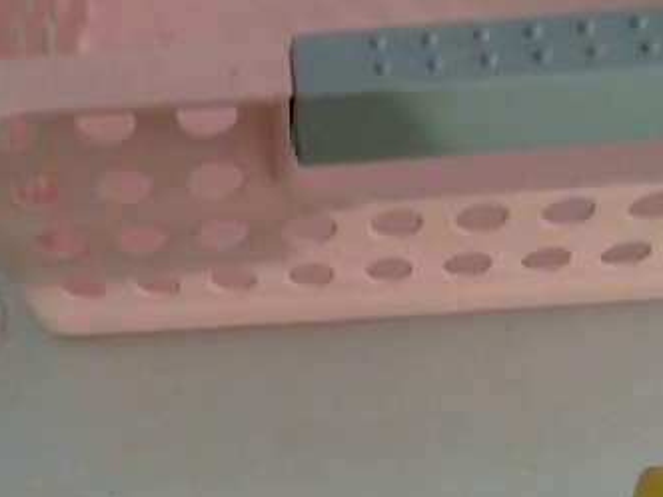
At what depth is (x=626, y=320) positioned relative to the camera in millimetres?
173

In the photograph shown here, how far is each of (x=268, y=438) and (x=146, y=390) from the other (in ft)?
0.090

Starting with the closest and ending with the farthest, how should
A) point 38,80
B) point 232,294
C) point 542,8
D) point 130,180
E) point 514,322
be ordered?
point 38,80 → point 130,180 → point 232,294 → point 514,322 → point 542,8

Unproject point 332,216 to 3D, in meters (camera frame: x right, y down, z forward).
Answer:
(0.000, -0.005, 0.127)

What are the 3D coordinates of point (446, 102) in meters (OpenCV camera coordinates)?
(0.014, -0.018, 0.098)

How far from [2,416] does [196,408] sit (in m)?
0.041

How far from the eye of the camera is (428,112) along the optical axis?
0.099 m

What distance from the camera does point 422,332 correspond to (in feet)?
0.557

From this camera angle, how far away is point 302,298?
153 mm

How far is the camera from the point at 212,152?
109 mm

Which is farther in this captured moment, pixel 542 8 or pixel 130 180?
pixel 542 8

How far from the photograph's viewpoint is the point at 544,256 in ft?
0.486

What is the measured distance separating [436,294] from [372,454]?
0.033 metres

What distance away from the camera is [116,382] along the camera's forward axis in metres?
0.162

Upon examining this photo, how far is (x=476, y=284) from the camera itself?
6.10 inches

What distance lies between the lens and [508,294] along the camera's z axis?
6.35 inches

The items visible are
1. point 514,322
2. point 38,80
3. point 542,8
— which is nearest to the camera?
point 38,80

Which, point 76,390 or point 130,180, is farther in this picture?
point 76,390

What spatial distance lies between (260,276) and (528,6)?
12.9cm

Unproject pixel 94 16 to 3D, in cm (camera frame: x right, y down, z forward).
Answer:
(-7.0, -6.9, 22.5)

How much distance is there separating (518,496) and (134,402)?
0.076 m

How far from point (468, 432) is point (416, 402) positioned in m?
0.011

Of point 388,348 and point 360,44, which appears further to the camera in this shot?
point 388,348
